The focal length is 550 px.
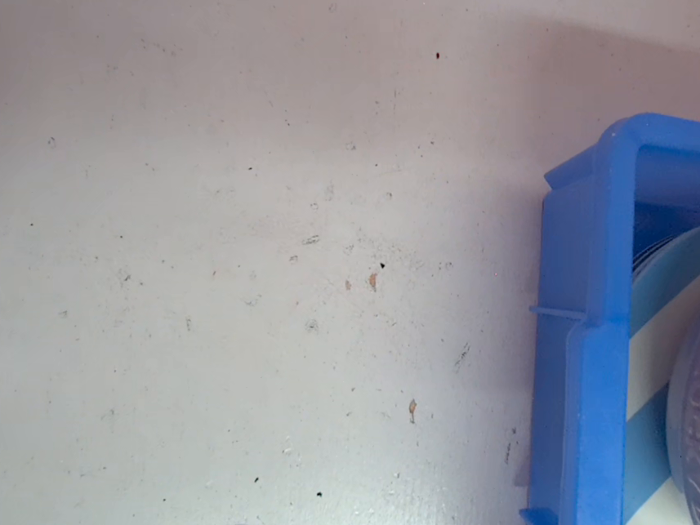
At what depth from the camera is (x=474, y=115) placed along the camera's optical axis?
0.28m

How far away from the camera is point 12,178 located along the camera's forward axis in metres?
0.27

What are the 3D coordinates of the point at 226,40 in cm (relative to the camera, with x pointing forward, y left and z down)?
(27.7, 5.4, -9.8)

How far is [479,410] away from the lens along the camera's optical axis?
27.8 cm

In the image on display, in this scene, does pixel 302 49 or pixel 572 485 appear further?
pixel 302 49

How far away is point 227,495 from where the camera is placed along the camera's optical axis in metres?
0.27

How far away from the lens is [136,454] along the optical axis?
0.884 ft

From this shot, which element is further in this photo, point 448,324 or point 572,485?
point 448,324

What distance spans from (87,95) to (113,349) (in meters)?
0.10

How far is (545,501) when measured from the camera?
259mm

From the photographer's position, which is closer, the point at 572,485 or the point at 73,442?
the point at 572,485

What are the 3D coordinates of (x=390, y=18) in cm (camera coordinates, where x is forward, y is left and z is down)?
(28.3, -2.3, -11.7)

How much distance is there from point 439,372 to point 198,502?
4.76 inches

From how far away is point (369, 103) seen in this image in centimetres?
28.0

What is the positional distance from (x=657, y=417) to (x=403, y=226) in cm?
15.1

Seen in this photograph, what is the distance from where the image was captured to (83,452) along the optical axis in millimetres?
268

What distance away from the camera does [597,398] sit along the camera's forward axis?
18.2 cm

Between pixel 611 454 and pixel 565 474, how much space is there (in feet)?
0.06

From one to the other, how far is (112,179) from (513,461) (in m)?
0.23

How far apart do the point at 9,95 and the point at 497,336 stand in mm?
241

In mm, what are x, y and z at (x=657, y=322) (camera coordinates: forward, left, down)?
(235, -146, 27)
